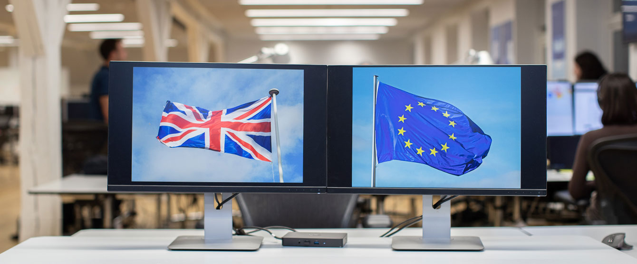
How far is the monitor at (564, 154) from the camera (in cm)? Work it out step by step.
Edge pixels: (563, 135), (563, 169)
Actual size ~ 20.1 cm
Apparent size = 169 - 135 = 34 px
Focal length ~ 520 px
Depth = focal length * actual size / apparent size = 520 * 20.1 / 34 = 307.4 cm
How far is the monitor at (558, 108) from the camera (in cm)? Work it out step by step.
Edge pixels: (559, 81), (560, 135)
Actual size ~ 32.2 cm
Apparent size = sqrt((560 - 559)**2 + (135 - 81)**2) = 54 px
Depth = focal length * actual size / apparent size = 520 * 32.2 / 54 = 310.1 cm
